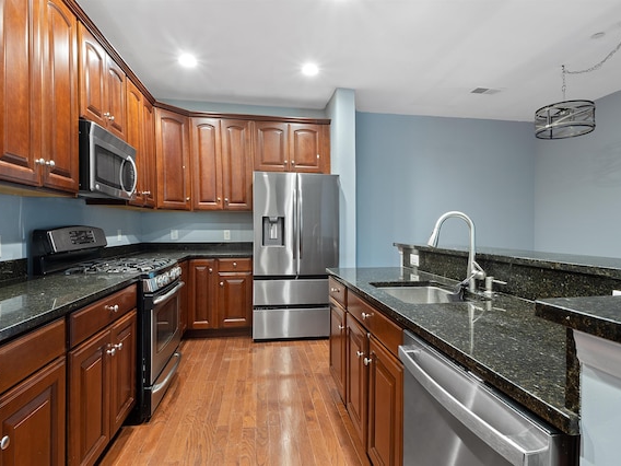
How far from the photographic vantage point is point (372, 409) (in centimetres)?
148

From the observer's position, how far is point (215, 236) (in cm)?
406

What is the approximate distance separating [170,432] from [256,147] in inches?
111

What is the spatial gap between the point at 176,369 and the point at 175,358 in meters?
0.09

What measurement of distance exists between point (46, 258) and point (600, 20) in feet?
13.8

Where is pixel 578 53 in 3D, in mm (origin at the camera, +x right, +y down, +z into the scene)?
(2397, -1605, 2880)

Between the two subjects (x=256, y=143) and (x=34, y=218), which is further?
(x=256, y=143)

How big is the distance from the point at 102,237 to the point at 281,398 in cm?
188

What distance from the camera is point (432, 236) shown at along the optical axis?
168cm

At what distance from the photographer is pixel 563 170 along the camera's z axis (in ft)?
14.1

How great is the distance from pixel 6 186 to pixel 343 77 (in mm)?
2811

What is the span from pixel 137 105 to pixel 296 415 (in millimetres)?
2853

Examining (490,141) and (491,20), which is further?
(490,141)

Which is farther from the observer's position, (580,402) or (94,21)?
(94,21)

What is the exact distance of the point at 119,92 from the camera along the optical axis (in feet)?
8.41

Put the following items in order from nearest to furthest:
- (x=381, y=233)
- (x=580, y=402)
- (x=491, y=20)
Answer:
(x=580, y=402) → (x=491, y=20) → (x=381, y=233)

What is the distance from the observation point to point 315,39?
264 centimetres

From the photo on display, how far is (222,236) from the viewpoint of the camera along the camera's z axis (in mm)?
4070

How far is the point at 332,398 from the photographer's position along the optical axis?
7.51 feet

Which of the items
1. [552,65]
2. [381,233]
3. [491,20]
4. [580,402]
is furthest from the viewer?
[381,233]

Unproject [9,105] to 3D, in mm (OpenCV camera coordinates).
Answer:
(-1275, -540, 1419)

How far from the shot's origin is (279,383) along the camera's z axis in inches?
99.1

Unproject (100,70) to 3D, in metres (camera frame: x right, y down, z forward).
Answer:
(-1.41, -1.09, 2.23)
